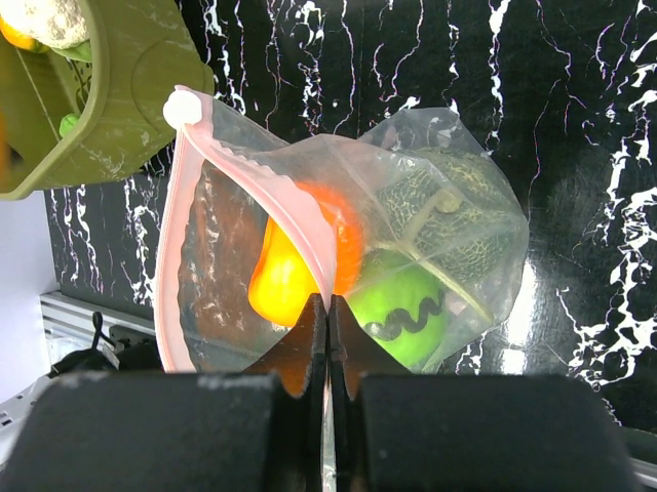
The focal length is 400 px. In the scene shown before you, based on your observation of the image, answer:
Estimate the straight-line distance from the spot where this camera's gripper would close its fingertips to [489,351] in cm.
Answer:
31.3

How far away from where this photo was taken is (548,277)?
36.7 centimetres

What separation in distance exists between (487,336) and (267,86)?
0.363 m

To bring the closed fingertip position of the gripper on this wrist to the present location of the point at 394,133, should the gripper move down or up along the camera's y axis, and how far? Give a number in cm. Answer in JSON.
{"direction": "up", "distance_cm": 13.6}

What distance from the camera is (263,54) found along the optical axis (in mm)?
453

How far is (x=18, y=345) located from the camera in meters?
0.746

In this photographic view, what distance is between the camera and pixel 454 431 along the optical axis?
0.031 m

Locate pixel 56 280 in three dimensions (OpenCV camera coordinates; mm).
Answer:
(-505, 55, 729)

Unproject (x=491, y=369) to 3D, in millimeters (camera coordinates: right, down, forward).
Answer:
(161, 121, 405)

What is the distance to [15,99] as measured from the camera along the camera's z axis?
522 millimetres

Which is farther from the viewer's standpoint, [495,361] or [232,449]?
[495,361]

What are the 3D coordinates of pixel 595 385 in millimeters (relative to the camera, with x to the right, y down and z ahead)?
(244, 126, 368)

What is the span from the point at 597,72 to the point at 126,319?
2.271 feet

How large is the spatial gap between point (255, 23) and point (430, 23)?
0.201 meters

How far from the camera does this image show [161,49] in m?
0.409

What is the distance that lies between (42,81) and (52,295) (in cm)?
39.8

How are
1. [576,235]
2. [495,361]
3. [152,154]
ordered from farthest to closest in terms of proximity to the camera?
[152,154] → [495,361] → [576,235]

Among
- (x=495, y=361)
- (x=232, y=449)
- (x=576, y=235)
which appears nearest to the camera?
(x=232, y=449)

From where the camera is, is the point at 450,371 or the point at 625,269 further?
the point at 450,371

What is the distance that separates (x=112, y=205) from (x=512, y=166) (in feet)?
1.859

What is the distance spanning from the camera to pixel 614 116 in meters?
0.323

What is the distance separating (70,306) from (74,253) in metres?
0.107

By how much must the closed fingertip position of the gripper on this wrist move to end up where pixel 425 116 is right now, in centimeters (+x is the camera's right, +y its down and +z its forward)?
(9.1, -14.9, 23.8)

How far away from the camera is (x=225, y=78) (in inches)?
18.95

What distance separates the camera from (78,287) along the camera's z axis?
0.705m

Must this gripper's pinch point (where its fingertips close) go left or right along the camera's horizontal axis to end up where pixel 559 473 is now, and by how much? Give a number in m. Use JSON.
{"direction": "right", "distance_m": 0.019}

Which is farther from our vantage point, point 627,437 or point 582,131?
point 627,437
